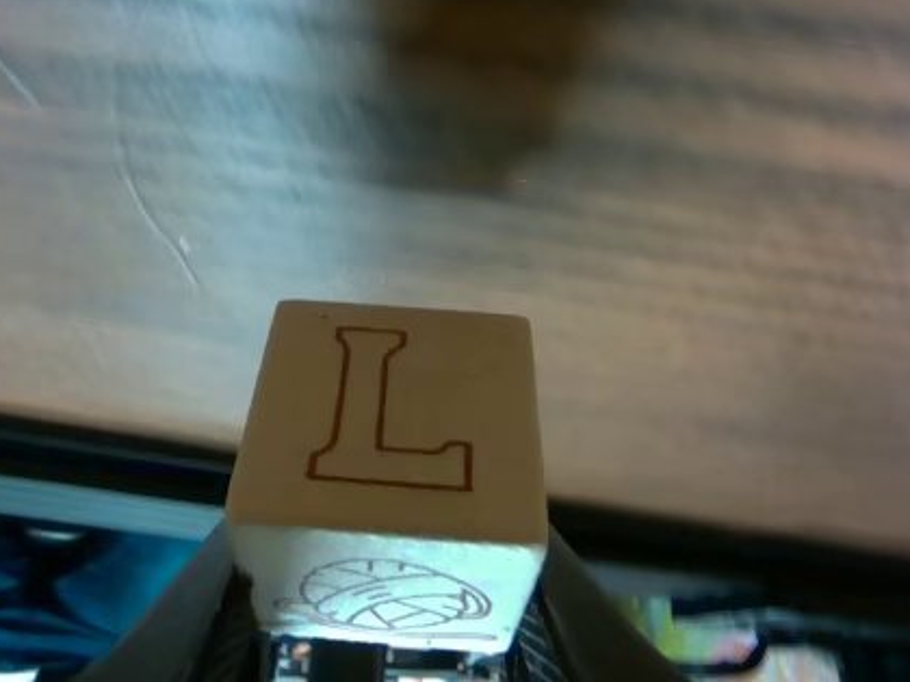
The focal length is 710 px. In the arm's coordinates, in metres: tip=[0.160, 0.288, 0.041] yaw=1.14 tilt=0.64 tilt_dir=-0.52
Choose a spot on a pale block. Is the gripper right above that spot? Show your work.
Pale block: pixel (384, 507)
Where the gripper would land: (401, 251)
Gap right in the image ≈ 0.001 m
Gap up in the image ≈ 0.028 m, ignoring height (the point only appears below the landing spot because of the viewpoint)
Image right, in the arm's axes = (cos(yaw), sin(yaw)) = (cos(1.14), sin(1.14)) = (0.418, 0.909)
Image up, in the arm's axes = (-sin(yaw), cos(yaw)) = (-0.909, 0.418)
Move = gap right · image right + gap up · image up = 0.001 · (0.418, 0.909) + 0.028 · (-0.909, 0.418) = (-0.025, 0.013) m
New position = tip + move = (0.160, 0.288) + (-0.025, 0.013) = (0.135, 0.301) m
Distance to move = √((-0.025)² + 0.013²) = 0.028 m
Lined up (within 0.02 m)? 0.028 ≥ 0.02, so no
